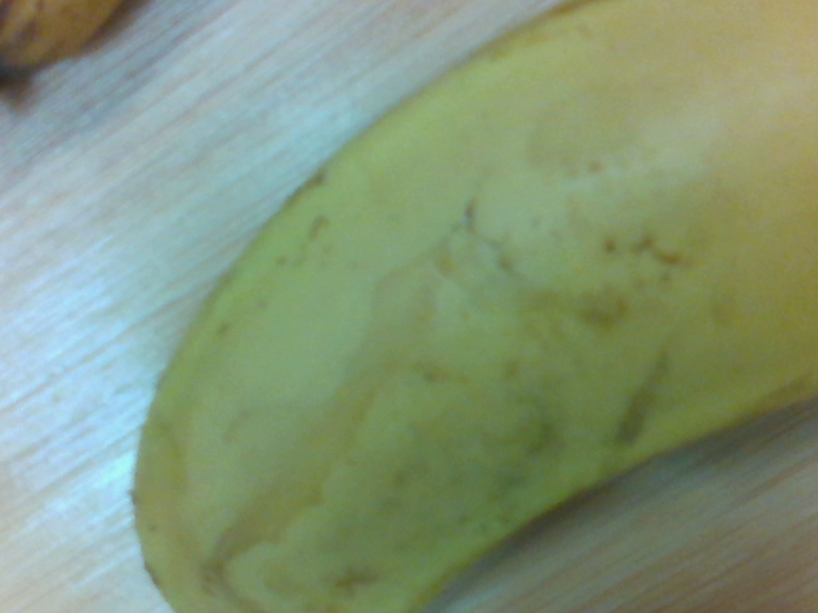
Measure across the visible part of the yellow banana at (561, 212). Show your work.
Real size ~ 3.5 cm
Edges: (473, 59), (693, 440)
Size in the image = sqrt((693 - 473)**2 + (440 - 59)**2) = 440 px
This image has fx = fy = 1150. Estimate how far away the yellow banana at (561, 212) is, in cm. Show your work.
Depth = focal length * real size / size in the image = 1150 * 3.5 / 440 = 9.1 cm
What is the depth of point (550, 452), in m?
0.092
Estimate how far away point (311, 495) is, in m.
0.094
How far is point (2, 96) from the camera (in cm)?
11.4
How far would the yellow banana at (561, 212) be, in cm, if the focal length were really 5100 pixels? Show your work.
Depth = focal length * real size / size in the image = 5100 * 3.5 / 440 = 40.6 cm
